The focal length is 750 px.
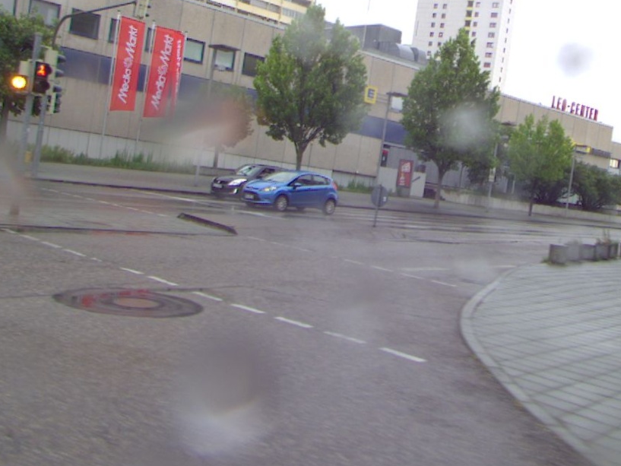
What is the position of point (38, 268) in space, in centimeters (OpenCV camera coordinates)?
(-315, 38, 921)

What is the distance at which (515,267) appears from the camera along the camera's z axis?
16913mm

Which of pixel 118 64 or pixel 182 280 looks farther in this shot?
pixel 118 64

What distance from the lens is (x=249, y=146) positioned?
179 ft

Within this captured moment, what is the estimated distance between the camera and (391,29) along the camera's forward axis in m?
71.4

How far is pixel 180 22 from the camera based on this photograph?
5008 centimetres

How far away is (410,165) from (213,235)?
39381 millimetres

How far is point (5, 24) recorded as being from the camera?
1523 inches

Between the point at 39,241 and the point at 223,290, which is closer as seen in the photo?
the point at 223,290

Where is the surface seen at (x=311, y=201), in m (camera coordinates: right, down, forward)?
(0.08, -1.11, 27.16)

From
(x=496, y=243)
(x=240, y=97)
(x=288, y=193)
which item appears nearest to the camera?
(x=496, y=243)

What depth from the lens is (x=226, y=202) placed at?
89.3ft

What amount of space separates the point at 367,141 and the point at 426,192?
6.44 meters

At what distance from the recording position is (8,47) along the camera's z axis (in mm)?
38513

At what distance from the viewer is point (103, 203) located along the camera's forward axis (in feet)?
65.8

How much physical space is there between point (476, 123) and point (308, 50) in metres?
13.0

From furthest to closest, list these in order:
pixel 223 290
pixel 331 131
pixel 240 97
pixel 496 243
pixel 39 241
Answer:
1. pixel 240 97
2. pixel 331 131
3. pixel 496 243
4. pixel 39 241
5. pixel 223 290

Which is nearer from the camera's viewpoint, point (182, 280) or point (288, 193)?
point (182, 280)

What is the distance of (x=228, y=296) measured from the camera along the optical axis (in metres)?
8.97

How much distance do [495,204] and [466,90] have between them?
16.8 metres

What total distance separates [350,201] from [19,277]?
32.0m

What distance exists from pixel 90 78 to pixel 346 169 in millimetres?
21071

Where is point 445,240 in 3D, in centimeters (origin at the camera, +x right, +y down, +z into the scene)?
(416, 21, 2278)
